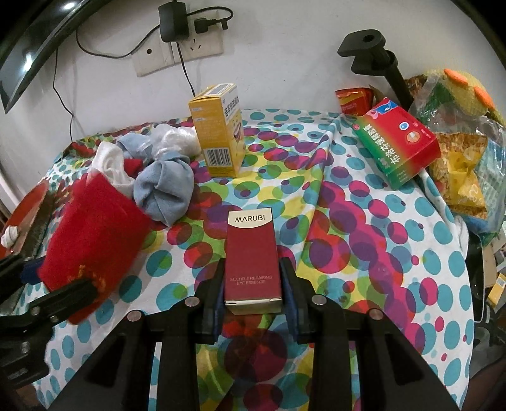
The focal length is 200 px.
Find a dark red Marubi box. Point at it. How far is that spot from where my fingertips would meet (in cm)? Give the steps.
Where the fingertips would meet: at (253, 268), depth: about 12.9 cm
Dark red Marubi box: at (252, 268), depth: about 9.8 cm
Forward = object depth - fingertip depth = 9.8 - 12.9 = -3.1 cm
Right of the fingertips: about -0.1 cm
Down from the fingertips: about -0.9 cm
Total distance = sqrt(forward^2 + right^2 + down^2) = sqrt((-3.1)^2 + (-0.1)^2 + (-0.9)^2) = 3.2 cm
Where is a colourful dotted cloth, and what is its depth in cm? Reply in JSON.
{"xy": [369, 244], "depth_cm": 13.1}
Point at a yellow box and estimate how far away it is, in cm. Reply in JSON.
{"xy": [215, 110], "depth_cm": 14.0}
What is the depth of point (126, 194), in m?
0.15
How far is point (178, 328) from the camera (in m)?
0.06
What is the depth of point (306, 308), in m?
0.07
